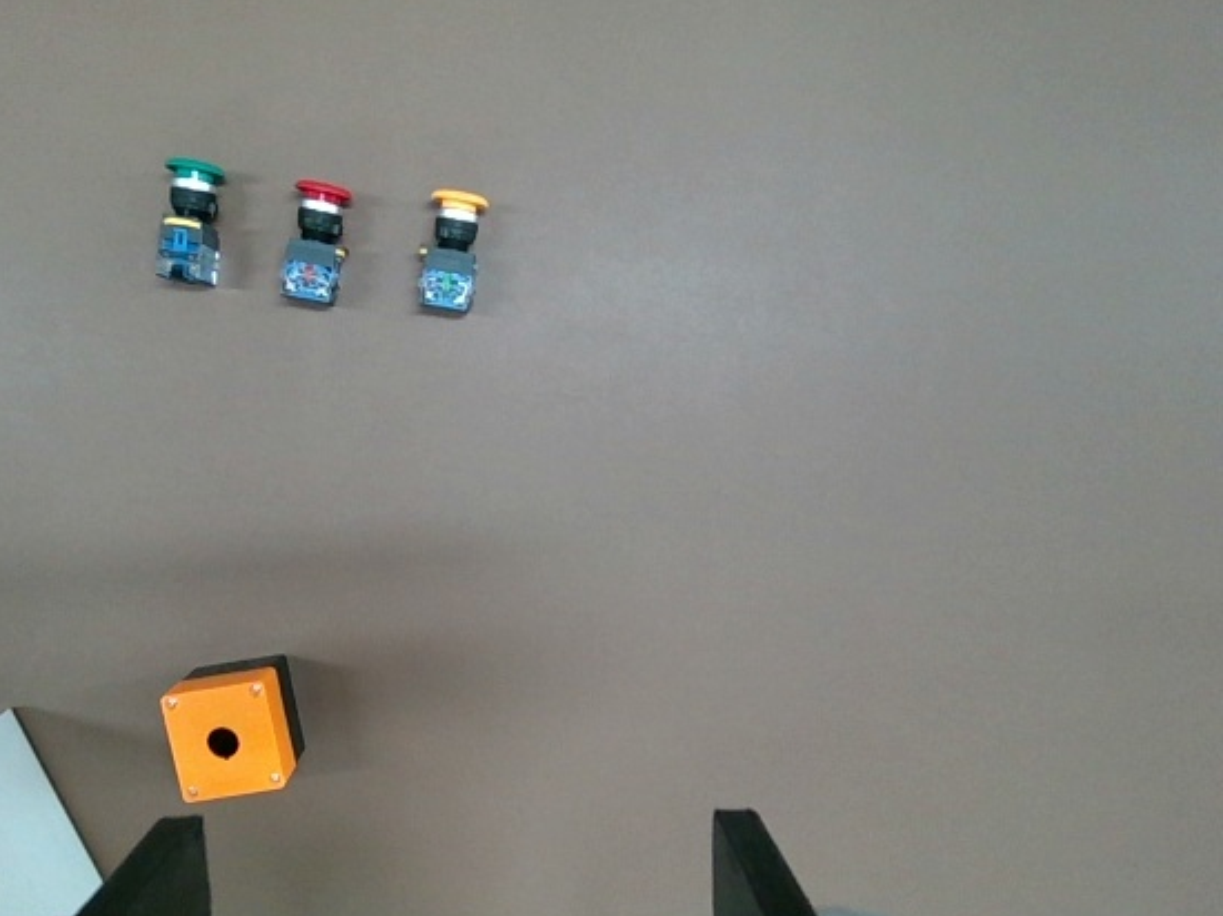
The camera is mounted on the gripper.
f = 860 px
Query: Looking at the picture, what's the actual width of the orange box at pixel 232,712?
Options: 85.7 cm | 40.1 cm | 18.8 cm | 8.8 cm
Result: 8.8 cm
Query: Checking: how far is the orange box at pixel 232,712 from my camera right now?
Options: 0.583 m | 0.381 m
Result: 0.583 m
